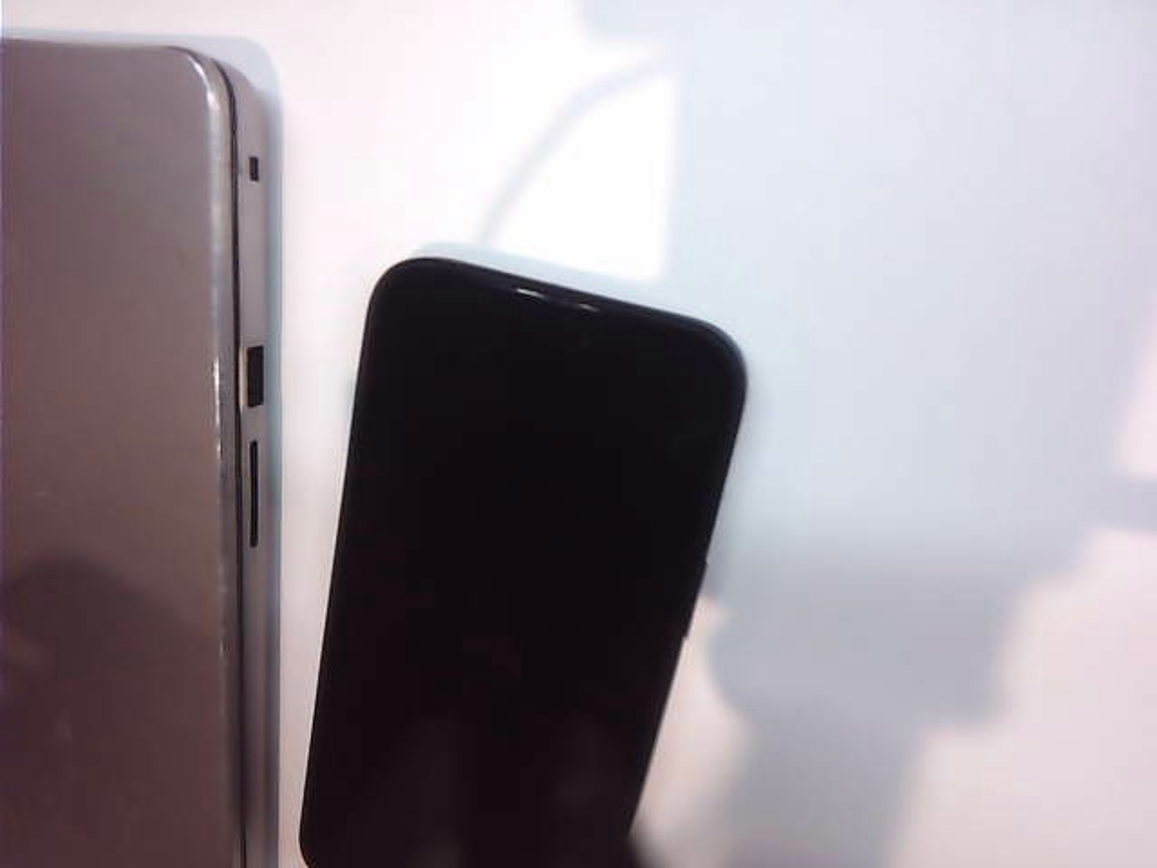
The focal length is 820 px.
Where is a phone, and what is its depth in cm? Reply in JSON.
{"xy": [525, 561], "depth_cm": 18.0}
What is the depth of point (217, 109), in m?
0.167
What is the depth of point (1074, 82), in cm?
14.3
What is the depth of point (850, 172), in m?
0.156
